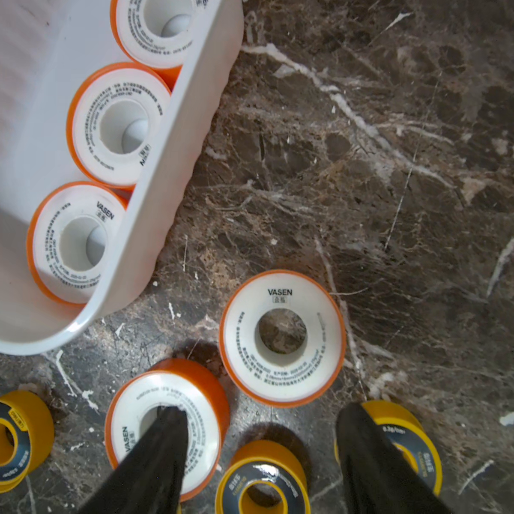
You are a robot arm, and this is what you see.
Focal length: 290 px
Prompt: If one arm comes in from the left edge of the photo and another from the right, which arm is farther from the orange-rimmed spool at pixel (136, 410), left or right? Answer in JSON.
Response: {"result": "right"}

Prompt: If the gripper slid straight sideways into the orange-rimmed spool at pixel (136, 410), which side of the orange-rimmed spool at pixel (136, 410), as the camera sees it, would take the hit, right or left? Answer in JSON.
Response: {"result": "right"}

